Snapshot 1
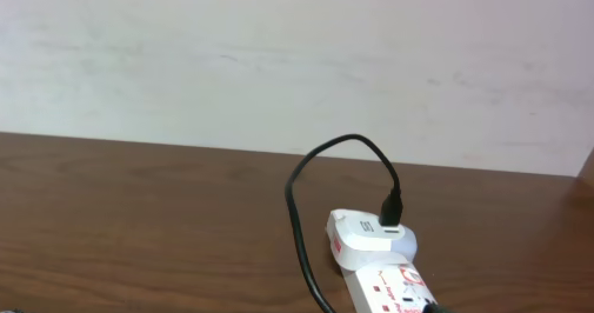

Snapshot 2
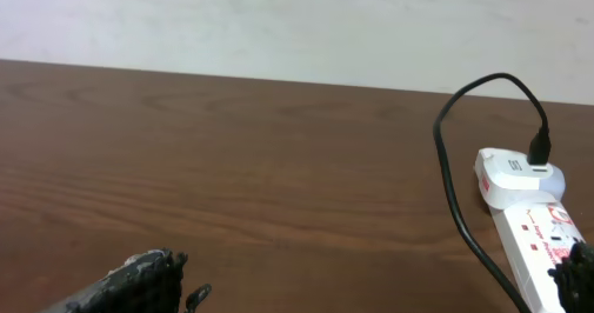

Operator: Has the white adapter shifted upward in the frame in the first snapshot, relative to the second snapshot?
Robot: No.
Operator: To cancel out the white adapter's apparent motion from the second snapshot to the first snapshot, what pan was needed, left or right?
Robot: Left.
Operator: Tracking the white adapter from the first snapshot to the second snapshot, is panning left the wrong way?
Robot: Yes.
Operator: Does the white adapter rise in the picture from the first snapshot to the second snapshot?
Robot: Yes.
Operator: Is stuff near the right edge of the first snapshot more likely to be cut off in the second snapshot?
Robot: Yes.
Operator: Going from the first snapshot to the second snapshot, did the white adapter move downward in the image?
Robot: No.
